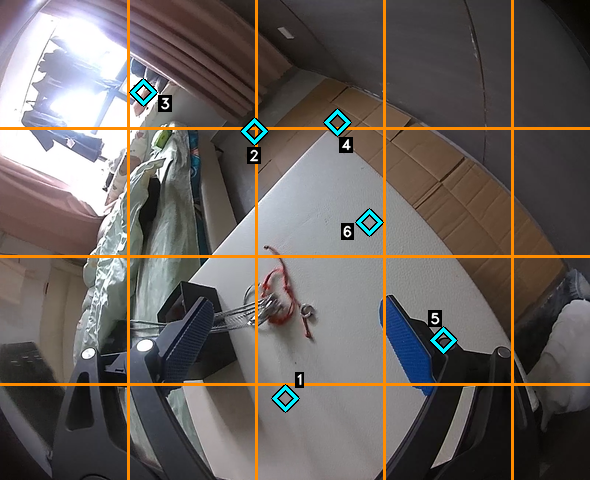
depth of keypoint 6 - 20.2 centimetres
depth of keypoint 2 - 136.1 centimetres
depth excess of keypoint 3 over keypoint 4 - 55.3 centimetres
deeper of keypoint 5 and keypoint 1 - keypoint 1
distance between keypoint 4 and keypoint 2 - 66.0 centimetres
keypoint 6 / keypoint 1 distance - 20.2 centimetres
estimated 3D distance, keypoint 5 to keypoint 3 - 251.7 centimetres
